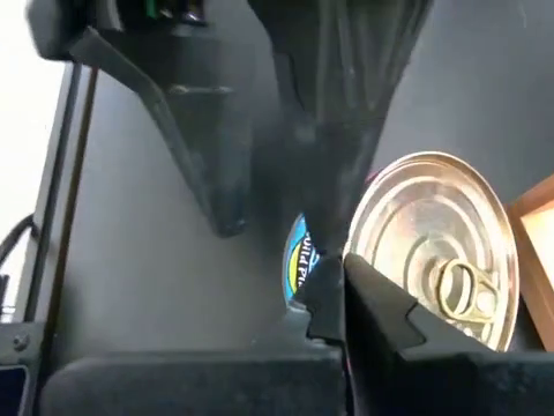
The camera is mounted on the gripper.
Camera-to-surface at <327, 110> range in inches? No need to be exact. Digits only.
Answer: 3
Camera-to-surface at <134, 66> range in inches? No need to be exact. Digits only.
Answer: 5
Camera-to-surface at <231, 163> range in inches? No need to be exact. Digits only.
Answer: 5
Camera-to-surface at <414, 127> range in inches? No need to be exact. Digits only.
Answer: 9
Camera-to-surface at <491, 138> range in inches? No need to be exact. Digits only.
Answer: 8
